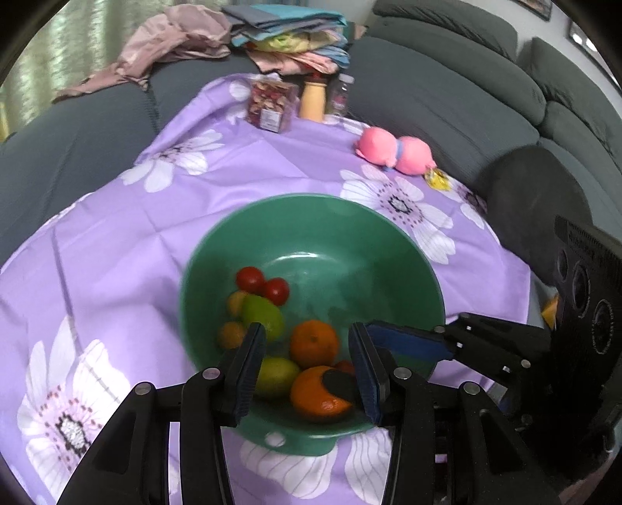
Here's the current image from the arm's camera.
### The point at (257, 278) or the point at (255, 314), which one's closer?
the point at (255, 314)

### Given the point at (268, 281) and the point at (200, 380), return the one closer to the camera.
the point at (200, 380)

### If you stretched a string from the point at (396, 415) straight to the point at (268, 281), how long would it be, in mm?
approximately 181 mm

### As seen in the photo, which lies farther from the camera: the point at (467, 201) or the point at (171, 322)?
the point at (467, 201)

### Please tell me the depth of the point at (396, 415) as seen from the camera. Report lengths in mm.
approximately 63 mm

### Let me check the distance from the point at (171, 322) to the point at (255, 314). Report lengths in mm.
approximately 79 mm

